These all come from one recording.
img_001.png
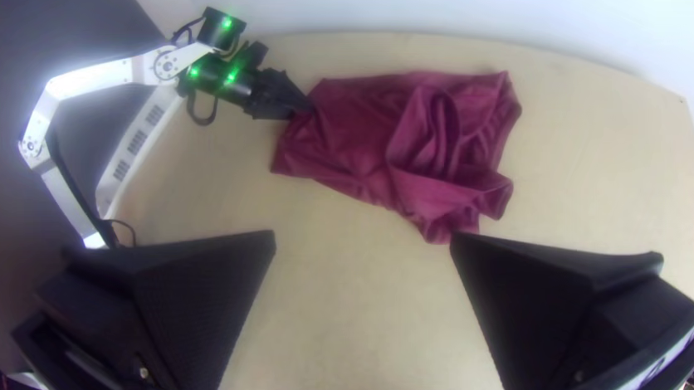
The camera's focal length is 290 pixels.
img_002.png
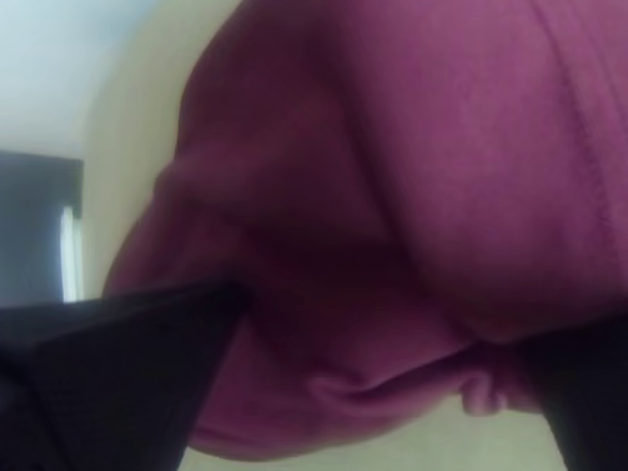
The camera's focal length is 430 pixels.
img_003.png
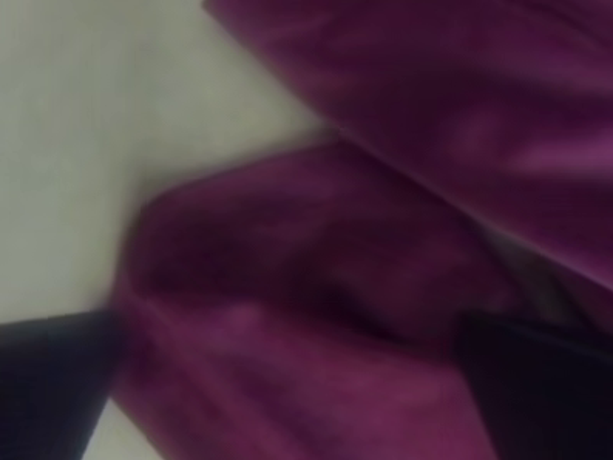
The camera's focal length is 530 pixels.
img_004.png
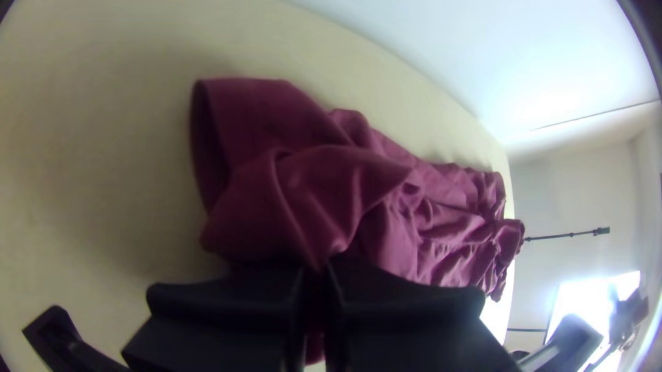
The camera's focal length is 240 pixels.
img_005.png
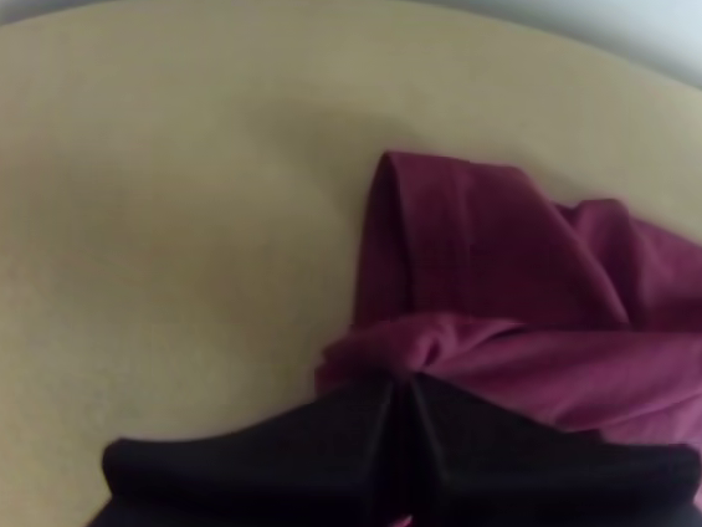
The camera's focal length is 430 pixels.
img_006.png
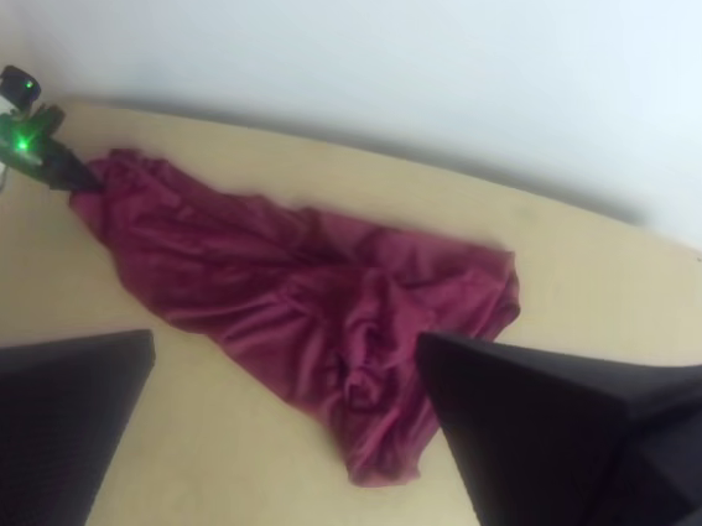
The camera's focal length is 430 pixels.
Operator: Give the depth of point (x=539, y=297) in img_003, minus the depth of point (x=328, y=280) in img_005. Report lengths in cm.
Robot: -3cm
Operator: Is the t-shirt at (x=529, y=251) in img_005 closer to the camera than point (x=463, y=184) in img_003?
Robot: no
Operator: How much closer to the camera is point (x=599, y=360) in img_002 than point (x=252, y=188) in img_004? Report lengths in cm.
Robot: 3cm
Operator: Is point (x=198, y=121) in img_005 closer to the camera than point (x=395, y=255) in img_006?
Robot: yes
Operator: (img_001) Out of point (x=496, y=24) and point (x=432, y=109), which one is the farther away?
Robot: point (x=496, y=24)
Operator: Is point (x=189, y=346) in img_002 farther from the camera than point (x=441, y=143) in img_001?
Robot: no
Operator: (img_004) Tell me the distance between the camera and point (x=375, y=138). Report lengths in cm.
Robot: 18cm
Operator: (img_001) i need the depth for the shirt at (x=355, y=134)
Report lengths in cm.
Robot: 41cm
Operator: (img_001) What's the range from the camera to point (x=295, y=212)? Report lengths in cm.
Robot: 40cm
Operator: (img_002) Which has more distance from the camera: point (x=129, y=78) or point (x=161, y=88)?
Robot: point (x=129, y=78)
